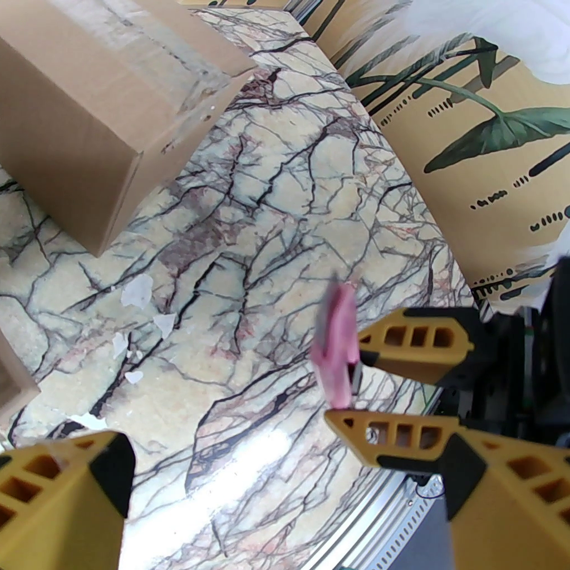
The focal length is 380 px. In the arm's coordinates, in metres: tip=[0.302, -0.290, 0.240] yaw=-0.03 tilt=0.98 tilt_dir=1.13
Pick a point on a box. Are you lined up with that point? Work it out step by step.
Box: pixel (93, 99)
Spot straight below the gripper: (128, 418)
Offset right in the image ≈ -0.075 m
Offset up in the image ≈ 0.154 m
Image right, in the arm's axes = (cos(yaw), sin(yaw)) = (cos(-0.03), sin(-0.03)) = (1.000, -0.030)
Image up, in the arm's axes = (-sin(yaw), cos(yaw)) = (0.030, 1.000)
Move = offset right · image right + offset up · image up = -0.075 · (1.000, -0.030) + 0.154 · (0.030, 1.000) = (-0.070, 0.156) m
Goal = tip + move = (0.302, -0.290) + (-0.070, 0.156) = (0.232, -0.134) m
Length of the move = √((-0.070)² + 0.156²) = 0.171 m
Lined up (within 0.02 m)? 0.171 ≥ 0.02, so no
